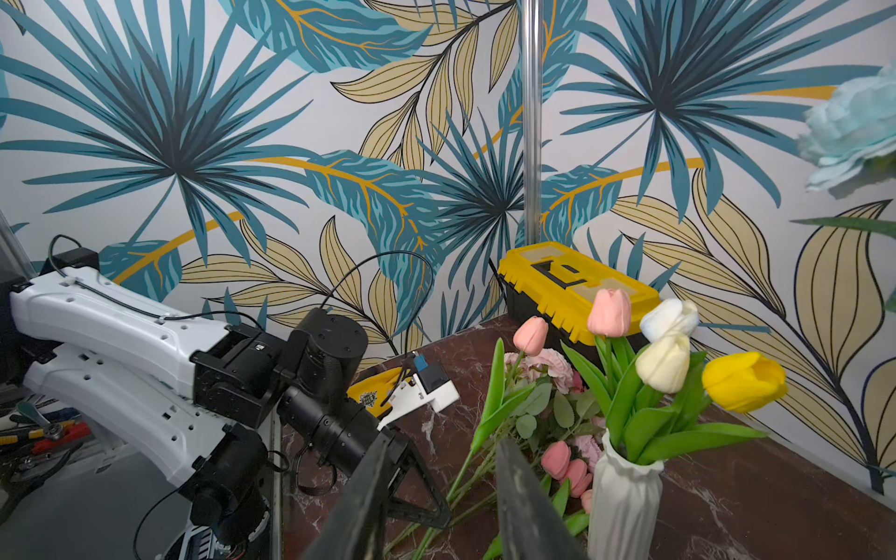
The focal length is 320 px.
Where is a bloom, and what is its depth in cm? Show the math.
Location: (661, 364)
Endpoints: (653, 388), (674, 331)
Size in the image = √((674 - 653)² + (388 - 331)²) = 61 px
True size ≈ 4.3 cm
Distance from the camera = focal length × true size / size in the image = 320 × 4.3 / 61 = 22.6 cm
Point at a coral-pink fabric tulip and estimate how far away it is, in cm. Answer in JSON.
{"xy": [611, 310], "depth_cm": 28.0}
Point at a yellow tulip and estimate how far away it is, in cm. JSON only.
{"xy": [745, 380], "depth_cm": 20.4}
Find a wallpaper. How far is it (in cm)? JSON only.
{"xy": [676, 171], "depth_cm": 55.8}
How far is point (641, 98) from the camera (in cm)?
58.0
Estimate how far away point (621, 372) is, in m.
0.31
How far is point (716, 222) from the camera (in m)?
0.52
